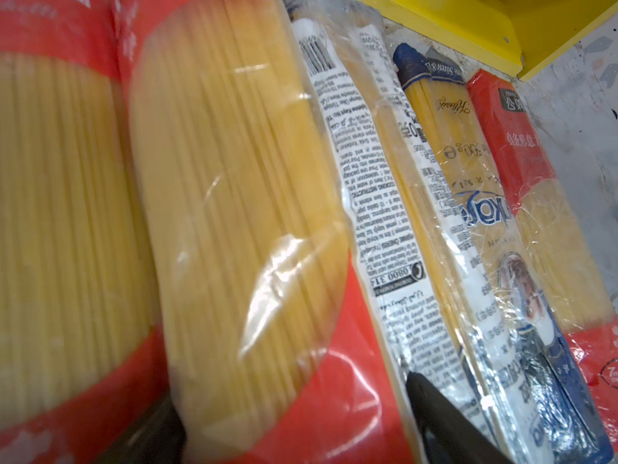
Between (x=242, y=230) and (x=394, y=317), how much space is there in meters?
0.065

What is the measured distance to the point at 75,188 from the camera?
88 millimetres

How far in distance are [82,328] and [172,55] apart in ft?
0.268

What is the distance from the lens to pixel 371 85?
127 mm

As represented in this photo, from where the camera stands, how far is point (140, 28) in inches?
3.41

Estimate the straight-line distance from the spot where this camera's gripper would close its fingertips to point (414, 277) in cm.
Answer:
6.0

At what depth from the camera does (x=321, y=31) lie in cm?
12.9

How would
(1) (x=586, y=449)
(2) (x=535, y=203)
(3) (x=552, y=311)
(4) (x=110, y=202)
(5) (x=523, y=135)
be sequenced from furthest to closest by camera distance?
(5) (x=523, y=135) → (2) (x=535, y=203) → (3) (x=552, y=311) → (1) (x=586, y=449) → (4) (x=110, y=202)

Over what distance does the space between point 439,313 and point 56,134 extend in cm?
15.3

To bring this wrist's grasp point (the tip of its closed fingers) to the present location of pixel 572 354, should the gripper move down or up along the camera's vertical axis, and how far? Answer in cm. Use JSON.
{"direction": "down", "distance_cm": 2.6}

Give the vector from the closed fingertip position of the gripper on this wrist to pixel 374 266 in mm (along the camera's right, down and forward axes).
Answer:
(28, -43, 8)

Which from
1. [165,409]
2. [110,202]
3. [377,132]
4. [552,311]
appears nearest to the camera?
[165,409]

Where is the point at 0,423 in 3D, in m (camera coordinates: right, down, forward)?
(-0.080, 0.046, 0.063)

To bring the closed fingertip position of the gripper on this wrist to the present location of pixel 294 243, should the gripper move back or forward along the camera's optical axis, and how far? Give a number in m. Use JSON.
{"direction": "back", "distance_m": 0.021}

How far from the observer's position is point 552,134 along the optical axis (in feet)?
1.111

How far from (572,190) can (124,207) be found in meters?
0.437

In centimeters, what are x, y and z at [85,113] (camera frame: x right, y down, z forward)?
(-8.3, -4.1, 9.7)

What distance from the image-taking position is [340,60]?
126 mm

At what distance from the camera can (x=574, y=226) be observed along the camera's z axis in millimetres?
223

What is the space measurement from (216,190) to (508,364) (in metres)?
0.129

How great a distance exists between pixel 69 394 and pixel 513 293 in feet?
0.721

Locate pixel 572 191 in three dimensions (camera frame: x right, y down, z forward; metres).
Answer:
(0.307, -0.043, 0.314)

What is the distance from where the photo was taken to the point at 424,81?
0.202 meters

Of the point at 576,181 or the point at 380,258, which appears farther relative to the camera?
the point at 576,181

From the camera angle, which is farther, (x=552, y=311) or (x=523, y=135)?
(x=523, y=135)

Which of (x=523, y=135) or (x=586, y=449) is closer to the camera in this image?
(x=586, y=449)

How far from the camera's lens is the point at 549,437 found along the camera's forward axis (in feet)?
0.471
